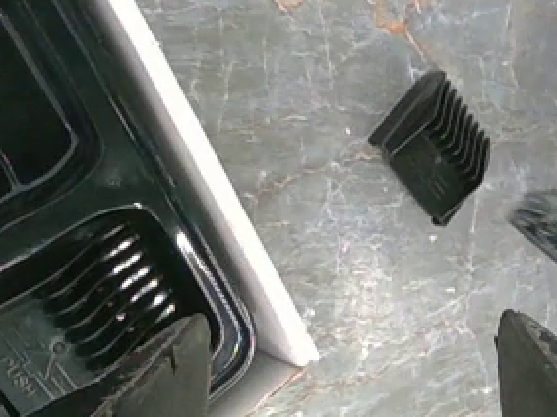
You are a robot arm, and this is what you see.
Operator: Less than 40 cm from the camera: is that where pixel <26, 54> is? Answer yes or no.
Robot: yes
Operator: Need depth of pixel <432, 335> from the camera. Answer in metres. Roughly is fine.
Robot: 0.33 m
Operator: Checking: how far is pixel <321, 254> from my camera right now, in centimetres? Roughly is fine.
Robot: 29 cm
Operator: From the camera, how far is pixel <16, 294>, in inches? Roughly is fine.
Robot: 8 in
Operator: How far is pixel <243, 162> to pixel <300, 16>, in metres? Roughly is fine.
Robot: 0.06 m
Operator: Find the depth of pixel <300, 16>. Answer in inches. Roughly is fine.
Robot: 11 in
